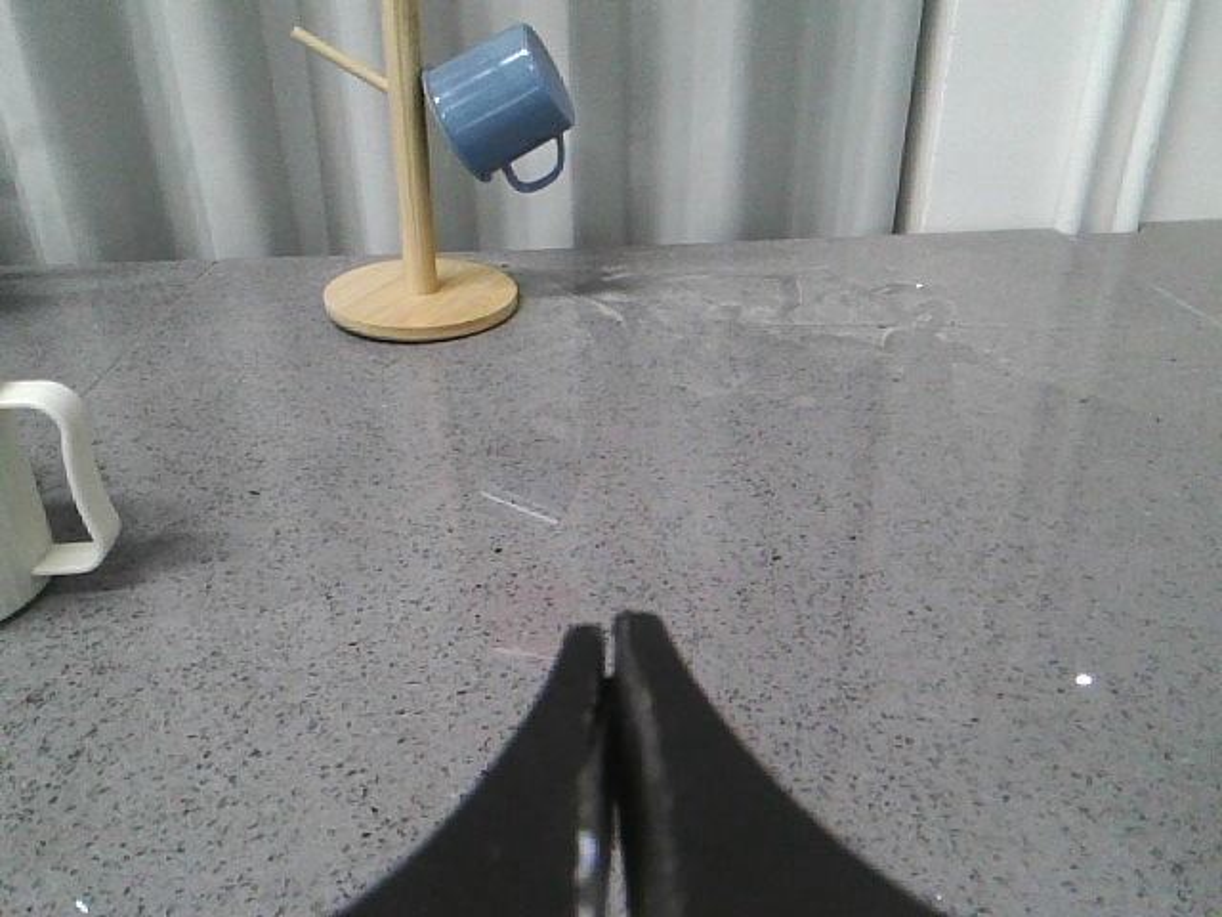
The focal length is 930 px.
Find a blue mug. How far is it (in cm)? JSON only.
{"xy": [499, 100], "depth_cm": 53.1}
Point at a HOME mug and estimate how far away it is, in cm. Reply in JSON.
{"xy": [31, 558], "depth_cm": 34.7}
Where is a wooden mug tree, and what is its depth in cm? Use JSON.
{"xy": [417, 297], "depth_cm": 60.6}
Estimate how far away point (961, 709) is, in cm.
29.6
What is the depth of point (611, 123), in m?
0.738
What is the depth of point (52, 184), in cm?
70.5
